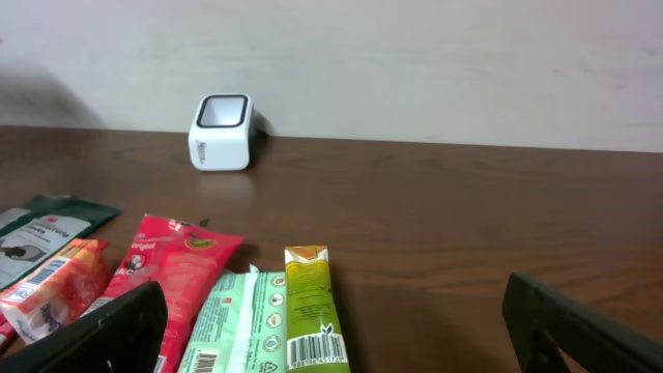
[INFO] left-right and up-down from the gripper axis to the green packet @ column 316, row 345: left: 0 inches, down: 4 inches
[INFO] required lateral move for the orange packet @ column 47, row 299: left
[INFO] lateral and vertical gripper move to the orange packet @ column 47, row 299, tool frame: left: 8 inches, down: 4 inches
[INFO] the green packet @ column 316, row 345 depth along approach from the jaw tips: 3 inches
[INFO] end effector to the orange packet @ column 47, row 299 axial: 5 inches
